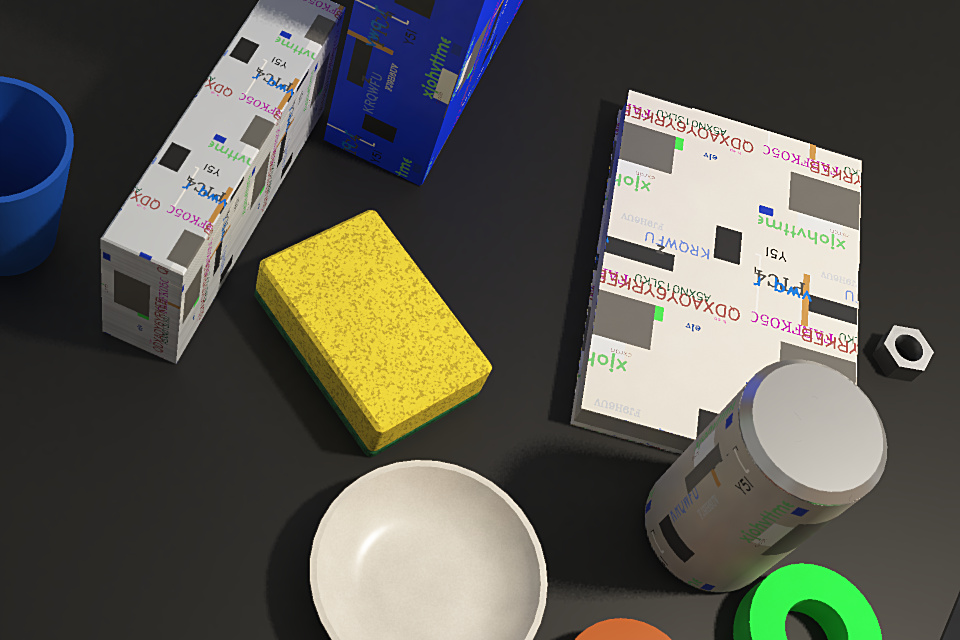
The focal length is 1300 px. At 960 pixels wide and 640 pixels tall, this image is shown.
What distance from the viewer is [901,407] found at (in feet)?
2.30

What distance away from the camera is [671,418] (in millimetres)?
642

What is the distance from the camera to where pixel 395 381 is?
60.2cm

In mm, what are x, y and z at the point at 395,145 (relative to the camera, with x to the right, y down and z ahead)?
(-44, -91, 679)

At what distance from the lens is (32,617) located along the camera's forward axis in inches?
21.36

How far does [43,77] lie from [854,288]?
0.45 meters

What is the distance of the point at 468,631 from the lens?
22.81 inches

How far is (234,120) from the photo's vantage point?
589 mm

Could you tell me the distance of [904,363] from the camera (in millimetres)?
700

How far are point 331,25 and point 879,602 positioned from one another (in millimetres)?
390

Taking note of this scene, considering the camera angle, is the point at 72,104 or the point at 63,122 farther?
the point at 72,104

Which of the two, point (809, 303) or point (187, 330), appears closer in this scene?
point (187, 330)

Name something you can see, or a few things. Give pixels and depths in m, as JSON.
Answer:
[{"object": "book", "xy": [712, 270], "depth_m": 0.693}, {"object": "sponge", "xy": [371, 331], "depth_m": 0.612}]

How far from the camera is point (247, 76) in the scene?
1.979ft

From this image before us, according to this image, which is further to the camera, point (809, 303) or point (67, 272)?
point (809, 303)

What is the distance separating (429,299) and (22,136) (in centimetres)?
20.4

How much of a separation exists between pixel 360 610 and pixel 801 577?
0.21 meters

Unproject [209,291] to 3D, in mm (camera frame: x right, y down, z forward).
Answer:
(-128, -14, 616)
